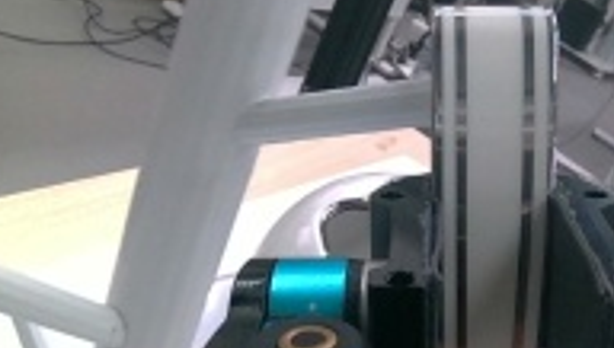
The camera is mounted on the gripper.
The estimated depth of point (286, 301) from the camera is 0.092 metres.
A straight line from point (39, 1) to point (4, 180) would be 0.940 metres long.
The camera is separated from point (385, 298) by 0.087 metres.
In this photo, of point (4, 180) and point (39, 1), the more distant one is point (39, 1).
